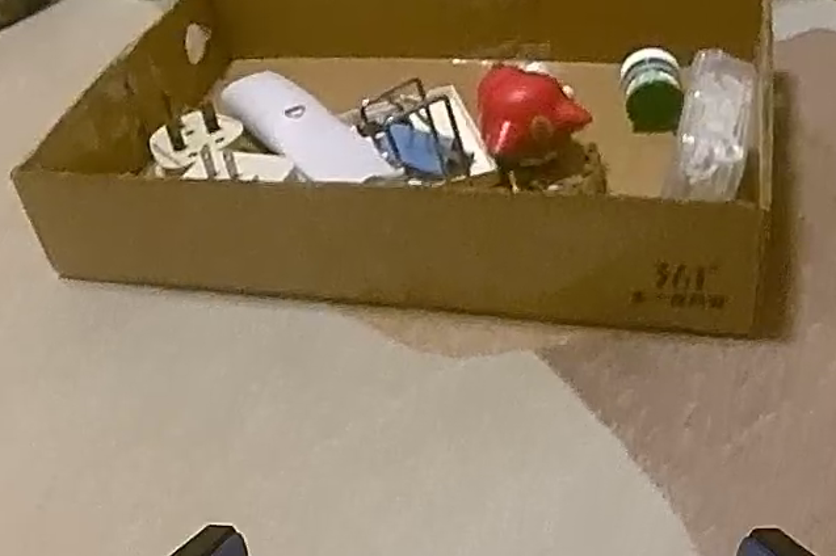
Prompt: Would the left-right distance between the small green-capped bottle located at (650, 85) and the white plug located at (194, 151) start shrinking if the small green-capped bottle located at (650, 85) rolled toward the right of the picture?
Response: No

Prompt: To touch the red toy located at (529, 112) and then the white plug located at (194, 151), should the gripper travel to the right or left?
Response: Left

